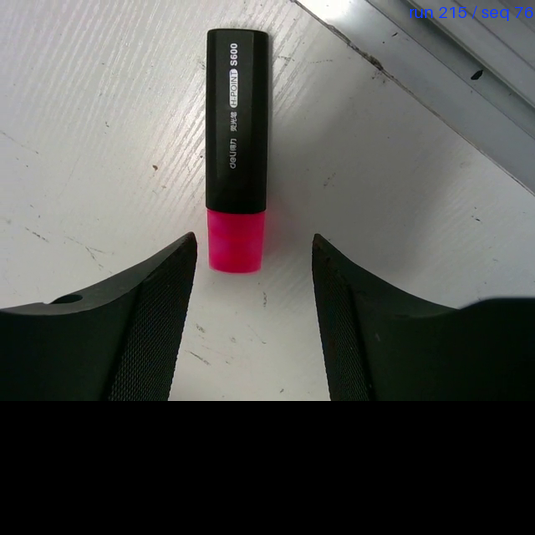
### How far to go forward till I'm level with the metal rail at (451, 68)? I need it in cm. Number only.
5.0

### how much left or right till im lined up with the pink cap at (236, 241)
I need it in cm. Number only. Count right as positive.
-0.8

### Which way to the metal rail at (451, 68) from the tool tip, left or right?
right

